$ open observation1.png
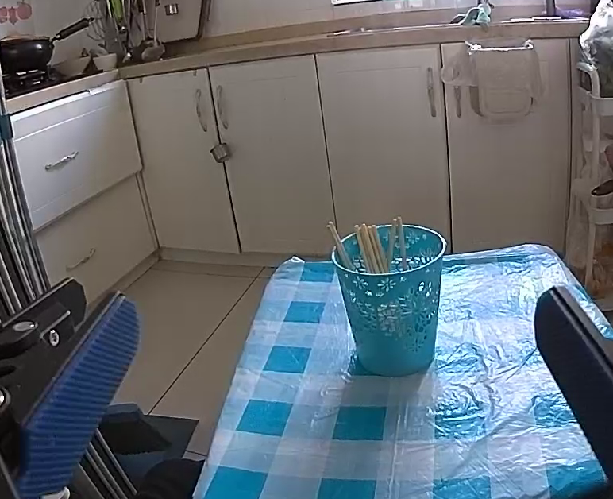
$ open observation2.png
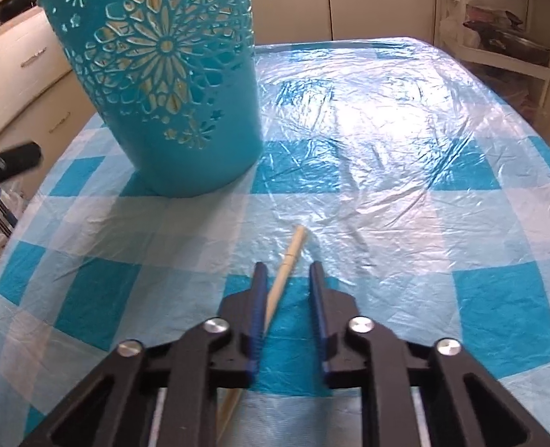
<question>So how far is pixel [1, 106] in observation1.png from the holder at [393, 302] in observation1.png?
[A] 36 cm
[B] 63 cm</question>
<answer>[B]</answer>
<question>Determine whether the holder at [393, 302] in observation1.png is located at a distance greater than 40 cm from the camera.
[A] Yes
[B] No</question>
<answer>[A]</answer>
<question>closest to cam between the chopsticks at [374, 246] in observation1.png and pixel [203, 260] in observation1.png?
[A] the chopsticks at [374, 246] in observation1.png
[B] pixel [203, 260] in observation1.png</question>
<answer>[A]</answer>
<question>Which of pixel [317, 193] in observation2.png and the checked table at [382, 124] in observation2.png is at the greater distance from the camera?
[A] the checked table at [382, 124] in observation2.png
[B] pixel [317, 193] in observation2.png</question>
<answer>[A]</answer>
